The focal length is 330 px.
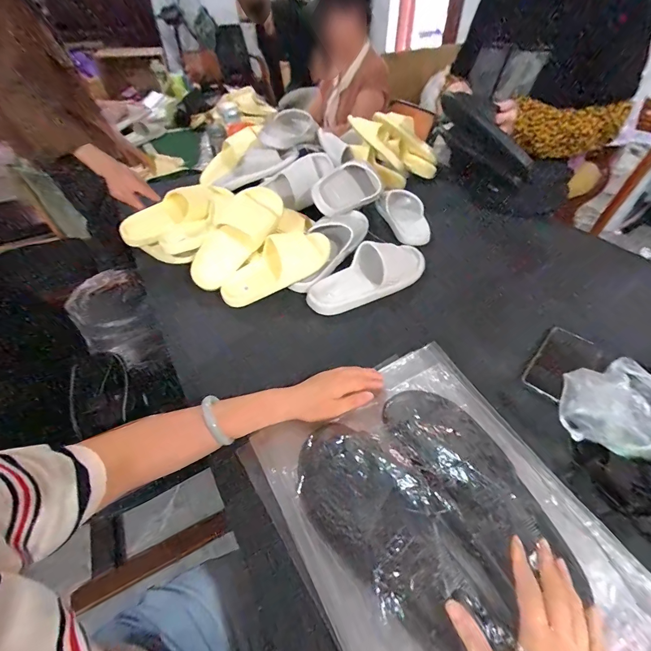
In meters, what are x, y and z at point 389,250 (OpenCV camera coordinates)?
(0.136, -0.160, 0.713)

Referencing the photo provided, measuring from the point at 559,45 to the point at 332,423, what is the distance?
1043 millimetres

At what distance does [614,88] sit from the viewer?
83.2 centimetres

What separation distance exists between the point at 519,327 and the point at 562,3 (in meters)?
0.80

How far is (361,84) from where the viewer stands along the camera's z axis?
1.68 m

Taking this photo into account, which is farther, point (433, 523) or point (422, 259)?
point (422, 259)

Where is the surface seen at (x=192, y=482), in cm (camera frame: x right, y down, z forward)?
(-44.1, 52.1, 110.7)

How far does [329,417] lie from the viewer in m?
0.46

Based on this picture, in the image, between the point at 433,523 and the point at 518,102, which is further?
the point at 518,102

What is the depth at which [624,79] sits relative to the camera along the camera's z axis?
0.82 metres

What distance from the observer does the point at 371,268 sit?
2.226 feet

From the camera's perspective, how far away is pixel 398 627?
1.053 feet

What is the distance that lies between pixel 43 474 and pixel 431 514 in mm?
375

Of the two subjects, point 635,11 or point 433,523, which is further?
point 635,11

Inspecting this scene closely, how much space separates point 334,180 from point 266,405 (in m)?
0.57

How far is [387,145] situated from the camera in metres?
1.06

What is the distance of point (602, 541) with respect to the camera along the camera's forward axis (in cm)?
35.1

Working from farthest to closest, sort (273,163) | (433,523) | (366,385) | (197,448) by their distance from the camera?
(273,163) > (366,385) > (197,448) > (433,523)

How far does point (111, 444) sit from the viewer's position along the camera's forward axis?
400 mm

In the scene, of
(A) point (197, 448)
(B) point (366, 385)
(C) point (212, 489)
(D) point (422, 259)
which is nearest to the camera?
(A) point (197, 448)

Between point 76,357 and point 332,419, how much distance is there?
69.1cm

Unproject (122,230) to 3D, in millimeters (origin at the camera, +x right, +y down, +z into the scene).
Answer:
(-444, -208, 730)

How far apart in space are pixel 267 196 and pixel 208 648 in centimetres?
75.3
